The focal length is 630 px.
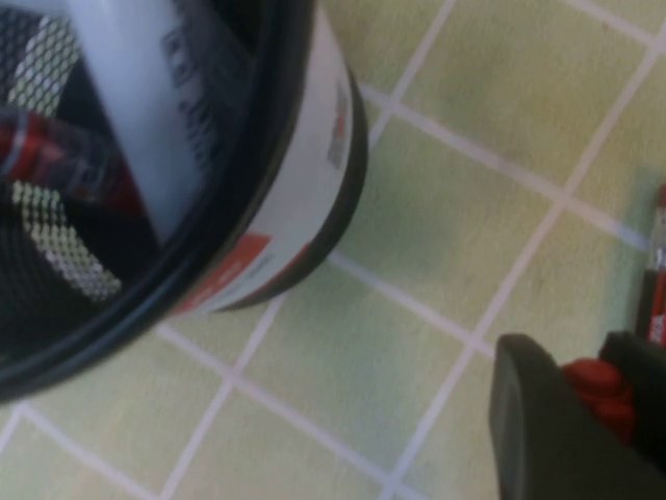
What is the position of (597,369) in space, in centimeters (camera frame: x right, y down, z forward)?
(4.0, 1.6, 9.3)

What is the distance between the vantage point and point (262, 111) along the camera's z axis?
0.266 ft

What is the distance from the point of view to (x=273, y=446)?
16.4 centimetres

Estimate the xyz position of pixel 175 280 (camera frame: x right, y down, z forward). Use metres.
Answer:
(-0.020, 0.003, 0.082)

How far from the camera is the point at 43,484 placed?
0.175m

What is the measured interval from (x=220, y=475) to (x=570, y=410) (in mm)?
110

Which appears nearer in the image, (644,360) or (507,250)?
(644,360)

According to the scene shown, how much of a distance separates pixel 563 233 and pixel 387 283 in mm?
44

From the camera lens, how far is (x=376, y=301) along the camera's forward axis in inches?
6.33

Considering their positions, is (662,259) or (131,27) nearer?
(131,27)

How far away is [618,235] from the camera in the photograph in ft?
0.493

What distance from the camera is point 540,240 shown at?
0.154 m

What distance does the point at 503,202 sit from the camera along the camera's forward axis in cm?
15.5

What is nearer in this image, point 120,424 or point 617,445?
point 617,445

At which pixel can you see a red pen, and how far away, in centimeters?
(595,388), 8.9 centimeters

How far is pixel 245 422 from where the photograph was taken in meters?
0.166

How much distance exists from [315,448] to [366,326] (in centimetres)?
3.4

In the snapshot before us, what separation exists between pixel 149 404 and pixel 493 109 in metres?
0.118
